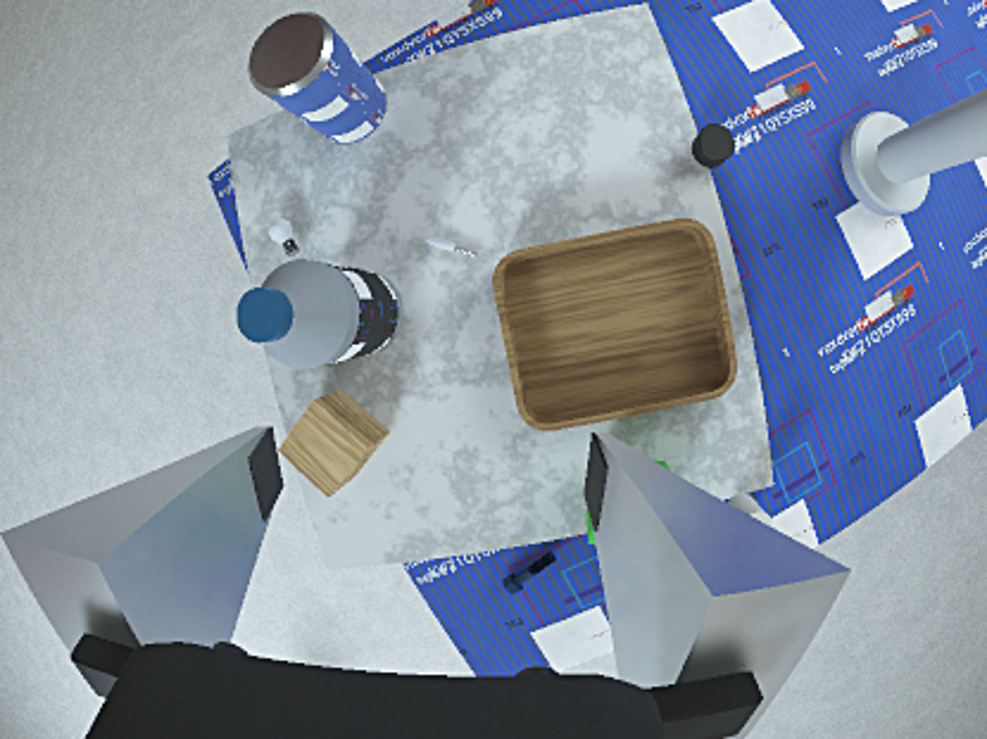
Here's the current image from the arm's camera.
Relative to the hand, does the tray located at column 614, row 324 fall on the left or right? Right.
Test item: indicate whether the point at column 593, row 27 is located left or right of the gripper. Right.
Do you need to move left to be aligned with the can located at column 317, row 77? Yes.
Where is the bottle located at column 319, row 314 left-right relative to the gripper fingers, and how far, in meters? Left: 0.079 meters.
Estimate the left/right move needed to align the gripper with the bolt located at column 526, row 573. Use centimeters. Right: 5.4 centimeters.
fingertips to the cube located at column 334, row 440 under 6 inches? No.
